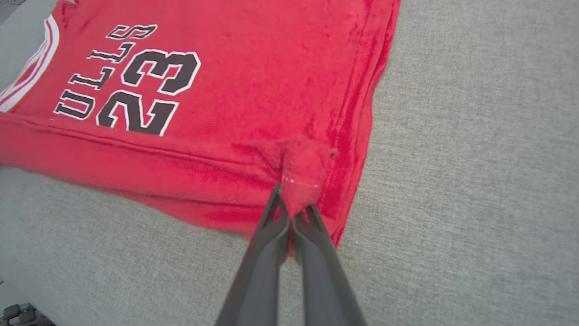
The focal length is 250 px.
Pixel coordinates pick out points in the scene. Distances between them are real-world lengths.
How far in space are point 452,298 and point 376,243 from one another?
0.043 meters

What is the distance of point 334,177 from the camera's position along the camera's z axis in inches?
5.90

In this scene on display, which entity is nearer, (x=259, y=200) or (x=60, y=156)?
(x=259, y=200)

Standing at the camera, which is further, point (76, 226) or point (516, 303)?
point (76, 226)

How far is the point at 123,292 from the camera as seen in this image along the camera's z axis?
0.169m

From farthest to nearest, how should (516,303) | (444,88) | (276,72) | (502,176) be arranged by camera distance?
(276,72)
(444,88)
(502,176)
(516,303)

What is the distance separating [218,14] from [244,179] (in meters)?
0.177

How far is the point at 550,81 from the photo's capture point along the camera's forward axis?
6.06 inches

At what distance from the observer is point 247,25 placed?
0.222 m

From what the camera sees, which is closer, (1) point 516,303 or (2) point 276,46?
(1) point 516,303

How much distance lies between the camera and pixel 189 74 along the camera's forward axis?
211mm

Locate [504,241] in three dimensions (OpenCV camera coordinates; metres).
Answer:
(0.109, 0.040, 0.128)

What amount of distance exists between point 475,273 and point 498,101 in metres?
0.103

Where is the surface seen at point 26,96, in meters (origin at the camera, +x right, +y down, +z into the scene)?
(-0.299, -0.076, 0.264)

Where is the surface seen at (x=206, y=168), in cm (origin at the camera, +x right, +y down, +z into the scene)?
(-5.5, 0.3, 16.2)

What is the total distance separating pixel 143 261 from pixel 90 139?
0.356 feet

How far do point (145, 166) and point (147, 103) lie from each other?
0.064 metres

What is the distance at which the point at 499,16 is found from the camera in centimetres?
18.1

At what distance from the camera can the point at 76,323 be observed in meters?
0.171

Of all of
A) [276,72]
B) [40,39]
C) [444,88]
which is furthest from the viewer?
[40,39]

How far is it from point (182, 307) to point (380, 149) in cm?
16.0

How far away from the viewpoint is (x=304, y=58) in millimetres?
193

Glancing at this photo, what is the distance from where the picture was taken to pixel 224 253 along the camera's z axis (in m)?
0.158
